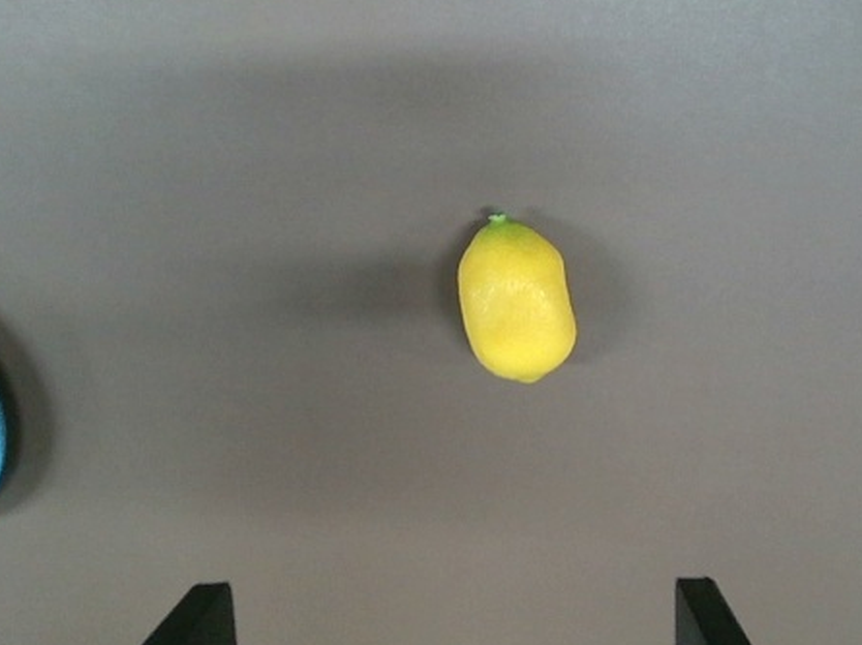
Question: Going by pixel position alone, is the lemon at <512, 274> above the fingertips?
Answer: yes

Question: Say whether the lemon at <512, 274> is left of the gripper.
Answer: no

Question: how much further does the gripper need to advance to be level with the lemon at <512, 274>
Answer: around 8.9in

